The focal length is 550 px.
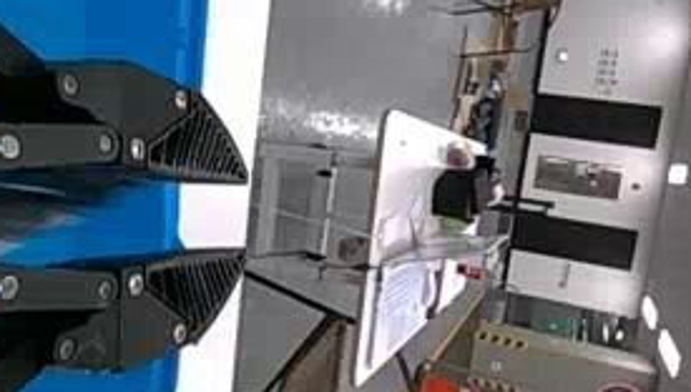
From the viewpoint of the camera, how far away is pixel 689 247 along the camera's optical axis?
6268mm

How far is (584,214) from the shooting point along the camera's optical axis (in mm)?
8702

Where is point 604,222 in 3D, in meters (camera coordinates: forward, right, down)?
(8.587, 4.314, 0.435)

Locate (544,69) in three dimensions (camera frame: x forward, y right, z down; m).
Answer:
(8.952, 3.371, -2.165)

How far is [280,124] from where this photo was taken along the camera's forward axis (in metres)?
2.164

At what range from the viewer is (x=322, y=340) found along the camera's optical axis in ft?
5.407

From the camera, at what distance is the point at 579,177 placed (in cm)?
875.3

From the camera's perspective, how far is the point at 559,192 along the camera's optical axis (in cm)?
885.0

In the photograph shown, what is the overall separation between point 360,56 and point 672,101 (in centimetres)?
766.8

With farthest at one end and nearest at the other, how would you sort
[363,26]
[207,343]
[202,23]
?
[363,26]
[207,343]
[202,23]

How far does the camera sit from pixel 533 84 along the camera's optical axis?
9012mm

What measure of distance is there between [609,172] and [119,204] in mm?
9395

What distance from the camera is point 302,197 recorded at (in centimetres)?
233.1

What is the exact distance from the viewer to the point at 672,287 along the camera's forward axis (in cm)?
684.1

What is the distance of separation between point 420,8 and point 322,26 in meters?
1.299

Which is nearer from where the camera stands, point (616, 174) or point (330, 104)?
point (330, 104)

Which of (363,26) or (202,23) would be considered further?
(363,26)

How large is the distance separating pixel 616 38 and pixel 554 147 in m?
2.045

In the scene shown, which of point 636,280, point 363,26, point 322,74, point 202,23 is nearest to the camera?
point 202,23

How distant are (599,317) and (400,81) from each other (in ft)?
23.303

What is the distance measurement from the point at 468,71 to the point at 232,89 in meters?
4.403

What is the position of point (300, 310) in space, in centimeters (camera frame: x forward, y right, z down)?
(240.7, -19.0, 50.1)
